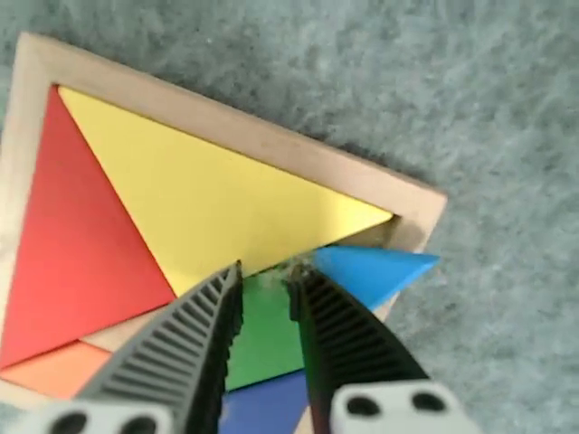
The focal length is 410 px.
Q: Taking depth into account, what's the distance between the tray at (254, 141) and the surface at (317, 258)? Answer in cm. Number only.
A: 4.0
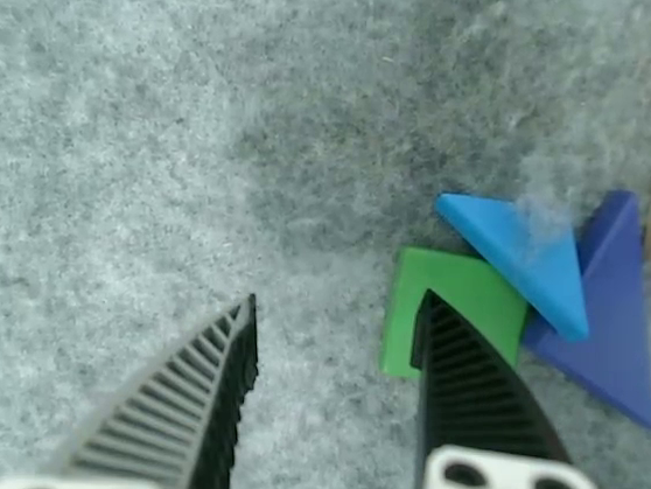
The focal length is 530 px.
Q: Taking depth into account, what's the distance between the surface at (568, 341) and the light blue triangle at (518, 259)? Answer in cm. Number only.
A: 2.5
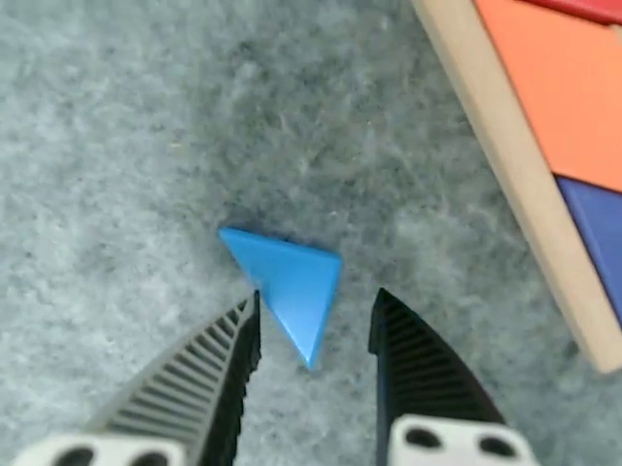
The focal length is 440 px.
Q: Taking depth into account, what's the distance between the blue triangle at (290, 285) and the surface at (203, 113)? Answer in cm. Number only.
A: 5.2
